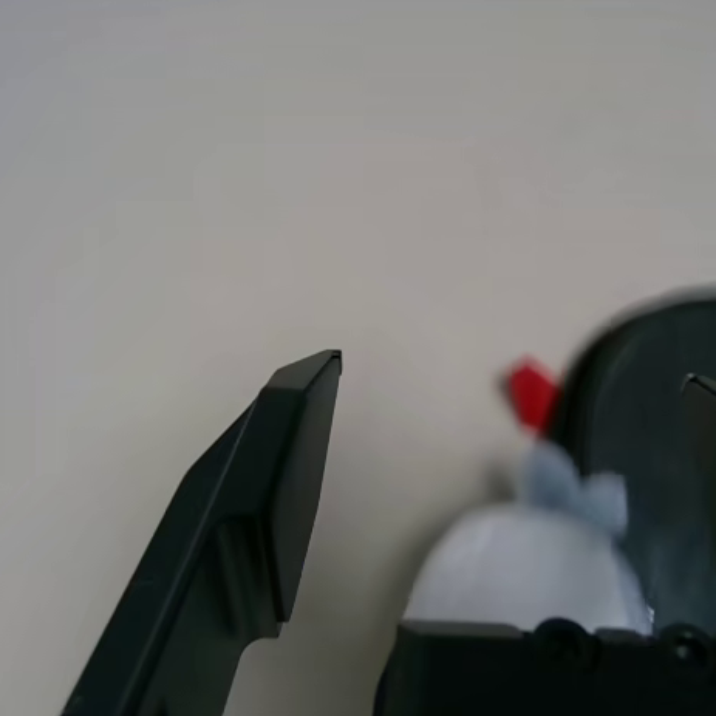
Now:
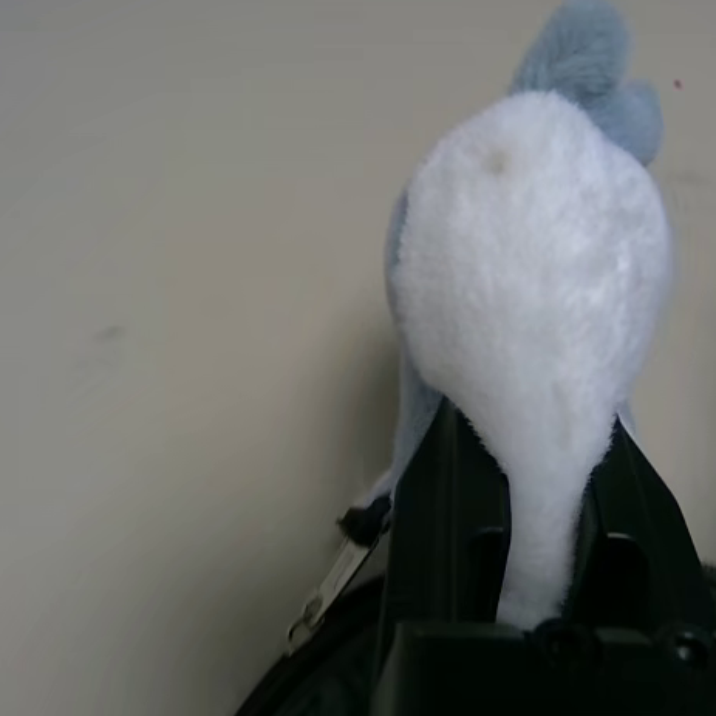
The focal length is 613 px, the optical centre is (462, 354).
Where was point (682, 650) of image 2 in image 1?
on the gripper
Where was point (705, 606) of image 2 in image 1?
on the gripper
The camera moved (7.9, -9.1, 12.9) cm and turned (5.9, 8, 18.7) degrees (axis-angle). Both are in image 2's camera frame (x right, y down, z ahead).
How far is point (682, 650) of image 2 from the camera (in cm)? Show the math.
In image 1: it moves with the camera, so can't triangulate
Estimated depth ≈ 6.2 cm
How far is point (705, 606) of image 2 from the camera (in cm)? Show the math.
In image 1: it moves with the camera, so can't triangulate
Estimated depth ≈ 7.6 cm
